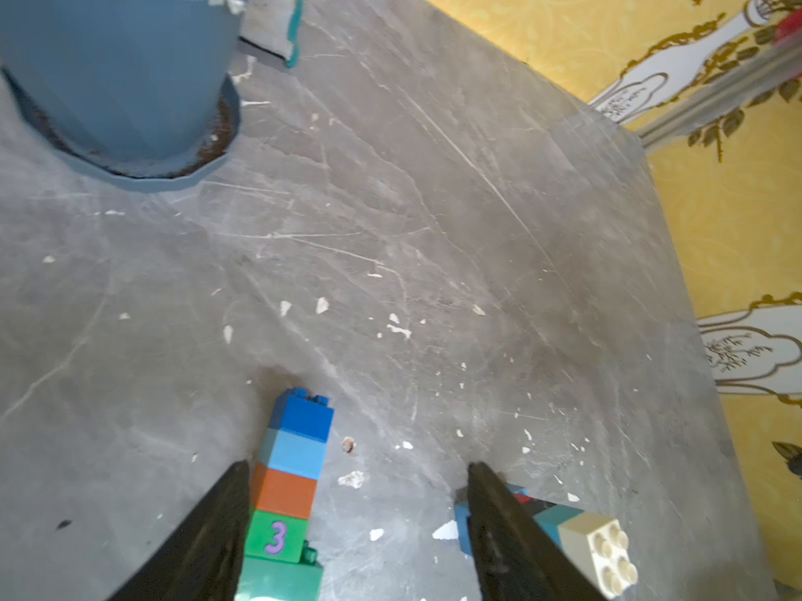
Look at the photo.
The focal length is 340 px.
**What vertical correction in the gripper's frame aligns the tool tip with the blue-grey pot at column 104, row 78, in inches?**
You'd move 3.9 in up.

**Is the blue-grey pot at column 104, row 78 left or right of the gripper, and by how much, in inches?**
Maybe 4.5 in left.

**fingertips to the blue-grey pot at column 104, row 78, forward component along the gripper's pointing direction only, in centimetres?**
11.4 cm or so.

